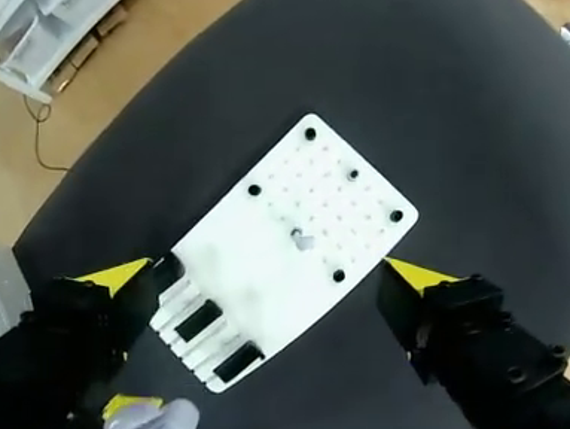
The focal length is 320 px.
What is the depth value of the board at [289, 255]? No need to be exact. About 31 cm from the camera.
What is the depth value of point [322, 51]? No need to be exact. About 32 cm from the camera.
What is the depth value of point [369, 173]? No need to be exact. About 31 cm from the camera.
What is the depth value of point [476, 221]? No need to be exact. About 29 cm from the camera.
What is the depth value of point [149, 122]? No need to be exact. About 35 cm from the camera.
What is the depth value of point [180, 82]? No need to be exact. About 35 cm from the camera.
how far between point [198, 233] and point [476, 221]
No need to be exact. The distance is about 30 cm.
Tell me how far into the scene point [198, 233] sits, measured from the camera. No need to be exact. Around 33 cm.
